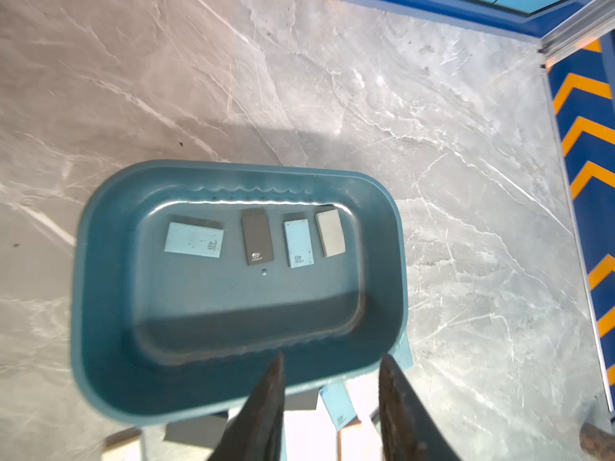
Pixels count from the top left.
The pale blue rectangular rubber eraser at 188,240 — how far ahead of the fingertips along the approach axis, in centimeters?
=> 14.0 cm
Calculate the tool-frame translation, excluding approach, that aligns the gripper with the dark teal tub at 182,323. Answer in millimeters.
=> left by 133 mm / down by 94 mm
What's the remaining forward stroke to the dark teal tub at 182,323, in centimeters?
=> 10.8 cm
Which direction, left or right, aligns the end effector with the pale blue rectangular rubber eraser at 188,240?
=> left
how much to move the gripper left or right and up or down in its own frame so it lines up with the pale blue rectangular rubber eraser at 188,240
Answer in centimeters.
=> left by 12.9 cm / down by 3.4 cm
